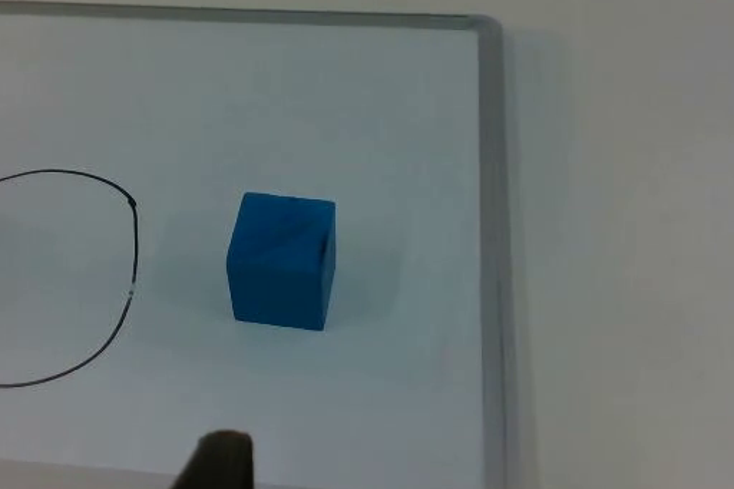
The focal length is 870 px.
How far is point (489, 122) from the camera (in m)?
0.565
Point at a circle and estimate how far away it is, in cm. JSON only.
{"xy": [10, 290], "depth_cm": 49.6}
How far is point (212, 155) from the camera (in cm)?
55.8
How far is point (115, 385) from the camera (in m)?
0.452
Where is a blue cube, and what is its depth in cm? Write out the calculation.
Pixel: (281, 260)
Opposite edges: (273, 325), (288, 196)
Apparent span = √((288 - 273)² + (325 - 196)²) = 130 px
Physical span ≈ 6.9 cm
Distance = focal length · physical span / apparent span = 870 · 6.9 / 130 = 46.2 cm
